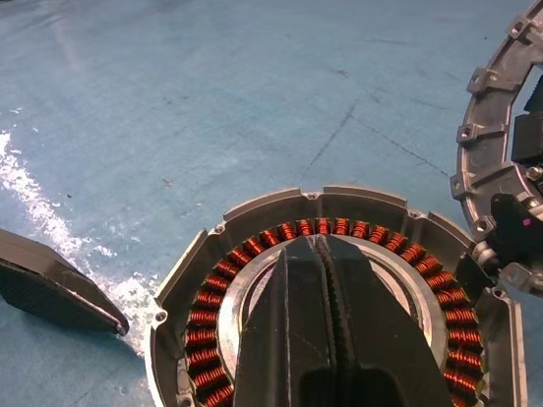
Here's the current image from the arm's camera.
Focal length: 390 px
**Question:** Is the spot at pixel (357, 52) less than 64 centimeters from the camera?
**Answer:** Yep.

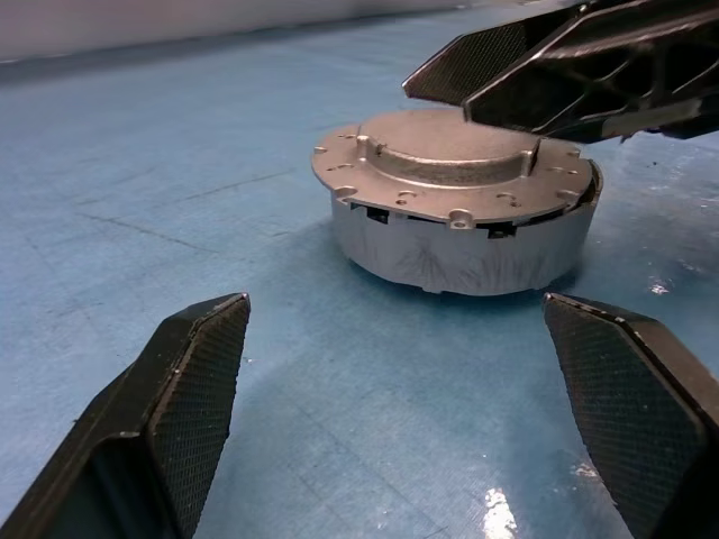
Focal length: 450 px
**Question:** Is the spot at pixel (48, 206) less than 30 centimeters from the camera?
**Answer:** Yep.

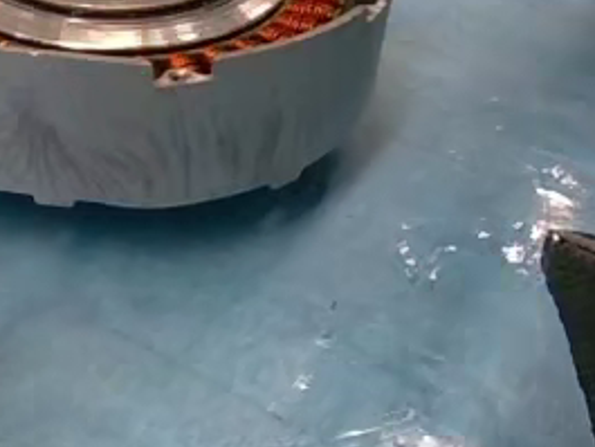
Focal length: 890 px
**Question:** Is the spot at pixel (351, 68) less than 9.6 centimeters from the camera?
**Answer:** Nope.

